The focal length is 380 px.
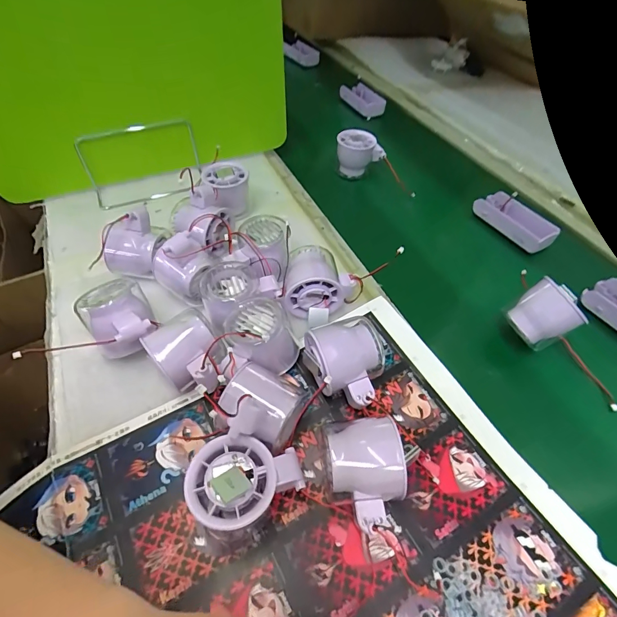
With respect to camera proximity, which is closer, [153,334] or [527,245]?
[153,334]

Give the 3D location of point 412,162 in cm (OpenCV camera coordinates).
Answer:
(25.1, -35.1, 91.4)

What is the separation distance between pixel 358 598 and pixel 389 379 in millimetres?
170

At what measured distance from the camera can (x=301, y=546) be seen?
0.901ft

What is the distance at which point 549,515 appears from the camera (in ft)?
0.948

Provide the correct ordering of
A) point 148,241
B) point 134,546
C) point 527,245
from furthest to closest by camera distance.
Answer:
point 527,245 > point 148,241 > point 134,546

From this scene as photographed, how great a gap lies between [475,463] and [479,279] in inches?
27.66

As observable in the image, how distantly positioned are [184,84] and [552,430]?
3.644 ft

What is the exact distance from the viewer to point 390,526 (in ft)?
0.926

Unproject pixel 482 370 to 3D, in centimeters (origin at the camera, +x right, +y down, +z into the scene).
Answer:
(44.6, 16.0, 97.7)

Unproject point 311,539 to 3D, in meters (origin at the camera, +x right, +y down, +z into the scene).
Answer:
(0.002, 0.168, 0.278)

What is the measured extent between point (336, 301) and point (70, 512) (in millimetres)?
283

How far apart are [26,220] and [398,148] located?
0.876 meters

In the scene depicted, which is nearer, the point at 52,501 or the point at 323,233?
the point at 52,501

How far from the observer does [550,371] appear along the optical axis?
935 mm

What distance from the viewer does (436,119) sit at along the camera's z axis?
829 millimetres

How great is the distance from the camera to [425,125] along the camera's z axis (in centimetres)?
83.6

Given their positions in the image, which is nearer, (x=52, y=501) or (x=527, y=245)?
(x=52, y=501)

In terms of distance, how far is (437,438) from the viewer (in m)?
0.327

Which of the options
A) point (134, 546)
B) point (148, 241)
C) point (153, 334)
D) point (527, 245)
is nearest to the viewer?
point (134, 546)

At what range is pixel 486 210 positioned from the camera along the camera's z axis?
0.531m

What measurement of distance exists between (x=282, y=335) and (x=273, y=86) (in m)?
0.418

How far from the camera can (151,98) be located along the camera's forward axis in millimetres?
423
